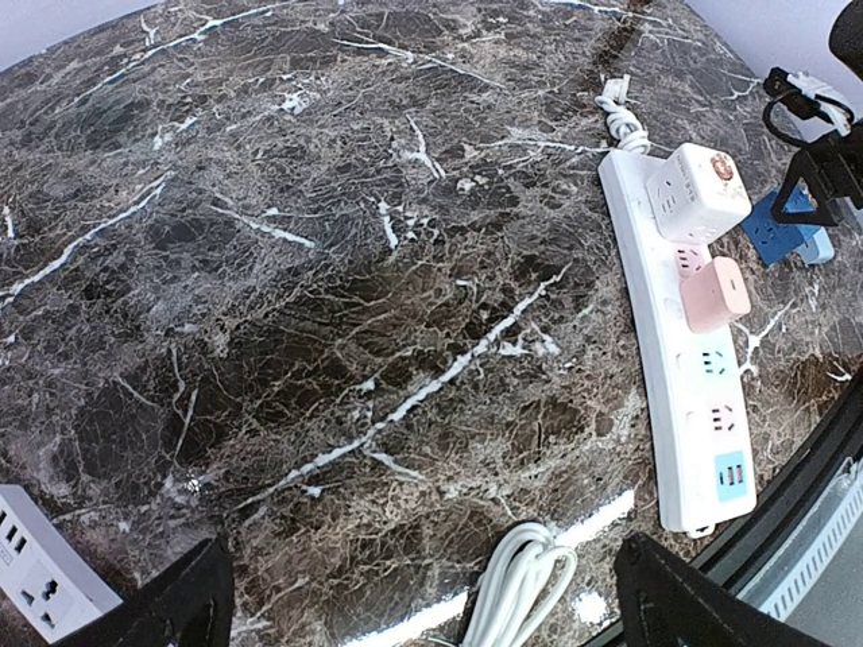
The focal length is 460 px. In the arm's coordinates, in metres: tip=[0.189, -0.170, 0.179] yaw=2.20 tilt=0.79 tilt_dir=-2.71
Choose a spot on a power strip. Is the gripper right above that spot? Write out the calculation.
Power strip: at (705, 477)
Going straight down, the gripper lands at: (373, 520)
Error right in the picture ≈ 0.217 m
Error up in the picture ≈ 0.009 m
Picture right, in the arm's axes = (cos(yaw), sin(yaw)) = (cos(2.20), sin(2.20)) = (-0.589, 0.808)
Picture up, in the arm's axes = (-sin(yaw), cos(yaw)) = (-0.808, -0.589)
Move = error right · picture right + error up · picture up = 0.217 · (-0.589, 0.808) + 0.009 · (-0.808, -0.589) = (-0.135, 0.170) m
New position = tip + move = (0.189, -0.170) + (-0.135, 0.170) = (0.054, 0.000) m
Distance to move = √((-0.135)² + 0.170²) = 0.217 m
Lined up (within 0.02 m)? 0.217 ≥ 0.02, so no
